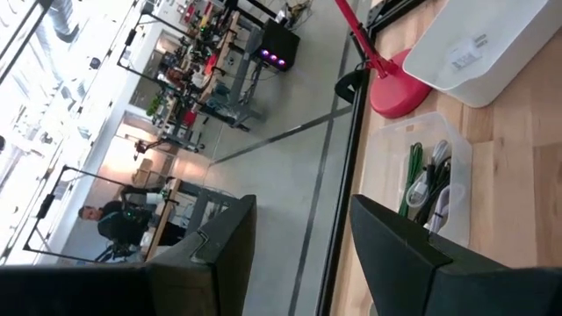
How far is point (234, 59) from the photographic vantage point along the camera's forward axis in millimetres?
3768

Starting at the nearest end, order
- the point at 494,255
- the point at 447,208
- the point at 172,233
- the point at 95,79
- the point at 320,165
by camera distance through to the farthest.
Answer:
the point at 494,255 < the point at 447,208 < the point at 320,165 < the point at 172,233 < the point at 95,79

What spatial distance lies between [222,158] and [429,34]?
4.58m

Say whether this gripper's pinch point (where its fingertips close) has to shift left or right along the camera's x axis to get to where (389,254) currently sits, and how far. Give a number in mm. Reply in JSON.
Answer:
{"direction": "right", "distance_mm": 18}

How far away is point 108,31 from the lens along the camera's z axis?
392.2 centimetres

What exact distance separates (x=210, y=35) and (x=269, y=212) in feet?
7.69

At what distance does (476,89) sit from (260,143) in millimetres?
3389

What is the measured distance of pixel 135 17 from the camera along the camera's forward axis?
13.221ft

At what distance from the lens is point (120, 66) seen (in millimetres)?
3770

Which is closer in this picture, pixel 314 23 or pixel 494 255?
pixel 494 255

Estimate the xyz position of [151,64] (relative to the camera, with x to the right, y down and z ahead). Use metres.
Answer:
(-1.781, -1.300, 3.827)

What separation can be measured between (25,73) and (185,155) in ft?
7.22

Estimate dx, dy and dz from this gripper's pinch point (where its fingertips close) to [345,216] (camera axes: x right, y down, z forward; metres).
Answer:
(0.124, 0.101, 0.501)

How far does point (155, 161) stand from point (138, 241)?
1.65 meters

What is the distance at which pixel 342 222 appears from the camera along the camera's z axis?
1.990 ft

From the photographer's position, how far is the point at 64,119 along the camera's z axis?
12.128ft

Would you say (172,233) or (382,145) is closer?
(382,145)

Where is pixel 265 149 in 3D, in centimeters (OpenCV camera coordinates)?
(-21.4, -13.3, 350.8)

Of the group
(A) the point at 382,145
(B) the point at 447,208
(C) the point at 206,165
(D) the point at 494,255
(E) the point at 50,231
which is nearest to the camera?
(D) the point at 494,255

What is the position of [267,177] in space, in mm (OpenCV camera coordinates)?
(-175, 194, 3201)

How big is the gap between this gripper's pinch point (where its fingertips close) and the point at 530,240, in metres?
0.37

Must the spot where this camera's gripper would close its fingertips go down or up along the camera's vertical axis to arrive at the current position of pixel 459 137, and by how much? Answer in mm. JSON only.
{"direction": "up", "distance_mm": 54}

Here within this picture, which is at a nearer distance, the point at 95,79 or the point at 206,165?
the point at 95,79

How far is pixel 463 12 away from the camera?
467mm

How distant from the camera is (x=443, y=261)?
0.193 ft

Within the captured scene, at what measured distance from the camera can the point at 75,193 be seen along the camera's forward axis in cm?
355.2

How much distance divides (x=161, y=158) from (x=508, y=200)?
167.75 inches
